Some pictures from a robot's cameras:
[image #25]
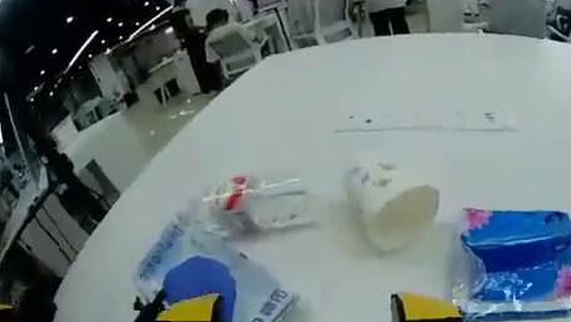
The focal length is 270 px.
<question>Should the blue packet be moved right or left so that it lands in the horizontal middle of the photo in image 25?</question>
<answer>right</answer>
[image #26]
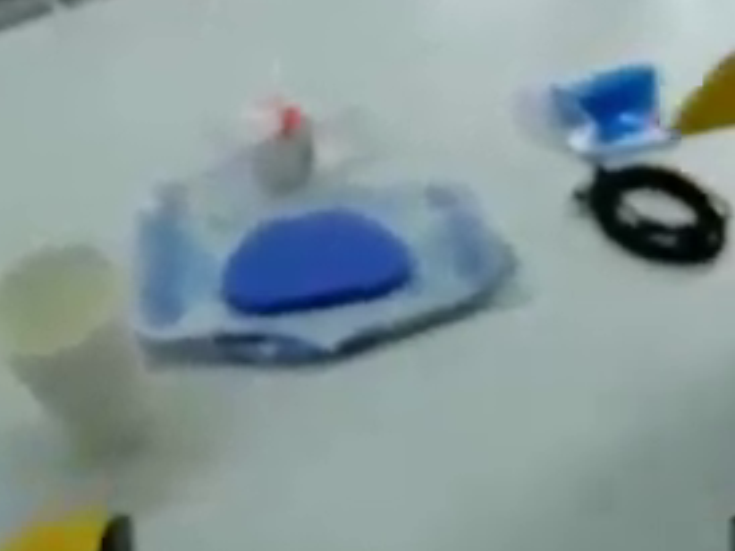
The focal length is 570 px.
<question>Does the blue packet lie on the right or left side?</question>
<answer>right</answer>
